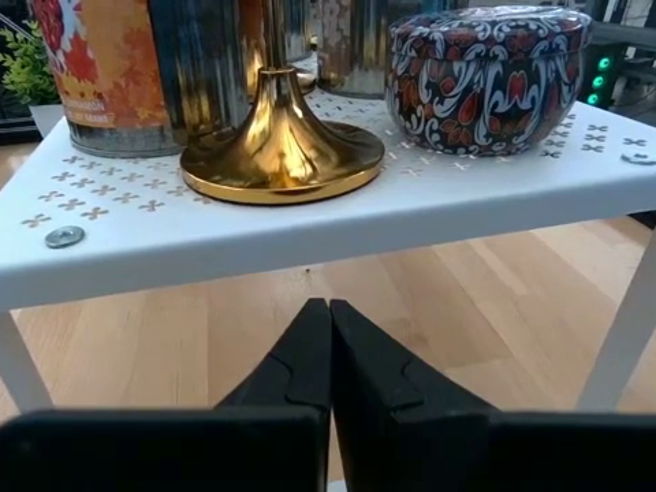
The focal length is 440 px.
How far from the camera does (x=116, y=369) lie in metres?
0.27

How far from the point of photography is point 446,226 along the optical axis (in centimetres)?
13.0

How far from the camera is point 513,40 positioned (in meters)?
0.12

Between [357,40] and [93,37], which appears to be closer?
[93,37]

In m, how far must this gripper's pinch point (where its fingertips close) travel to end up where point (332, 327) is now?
0.02

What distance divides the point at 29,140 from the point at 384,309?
611 millimetres

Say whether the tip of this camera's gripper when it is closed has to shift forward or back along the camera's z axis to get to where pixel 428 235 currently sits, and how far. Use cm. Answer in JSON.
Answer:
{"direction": "forward", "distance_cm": 2.0}

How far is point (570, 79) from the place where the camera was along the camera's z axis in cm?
13.6

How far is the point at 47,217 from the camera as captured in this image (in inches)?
4.76

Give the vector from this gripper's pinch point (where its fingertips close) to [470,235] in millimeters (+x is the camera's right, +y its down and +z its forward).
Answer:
(41, -21, 24)

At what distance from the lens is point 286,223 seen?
120 mm

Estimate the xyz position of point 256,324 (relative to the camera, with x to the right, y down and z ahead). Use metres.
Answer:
(-0.050, 0.055, 0.305)

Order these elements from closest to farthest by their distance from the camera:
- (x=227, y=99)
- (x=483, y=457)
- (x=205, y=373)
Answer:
(x=483, y=457)
(x=227, y=99)
(x=205, y=373)

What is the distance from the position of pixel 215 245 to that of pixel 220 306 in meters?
0.22

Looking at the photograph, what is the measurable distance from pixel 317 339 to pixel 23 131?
2.397 ft

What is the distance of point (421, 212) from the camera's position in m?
0.13

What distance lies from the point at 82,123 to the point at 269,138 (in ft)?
0.25

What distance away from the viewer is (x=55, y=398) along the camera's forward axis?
248mm

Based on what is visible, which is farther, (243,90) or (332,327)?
(243,90)

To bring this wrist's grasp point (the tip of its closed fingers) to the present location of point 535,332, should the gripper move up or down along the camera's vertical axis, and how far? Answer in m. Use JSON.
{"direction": "down", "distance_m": 0.039}

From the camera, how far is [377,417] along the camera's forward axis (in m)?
0.07

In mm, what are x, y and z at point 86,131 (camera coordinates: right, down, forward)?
(-89, -42, 156)

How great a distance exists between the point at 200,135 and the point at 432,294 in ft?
0.75

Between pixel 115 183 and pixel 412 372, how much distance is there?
0.376ft

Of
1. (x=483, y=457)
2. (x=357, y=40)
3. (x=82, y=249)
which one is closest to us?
(x=483, y=457)

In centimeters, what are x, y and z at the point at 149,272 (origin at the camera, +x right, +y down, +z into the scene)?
(-4.7, 0.7, 11.3)

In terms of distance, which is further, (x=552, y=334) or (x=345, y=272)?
(x=345, y=272)
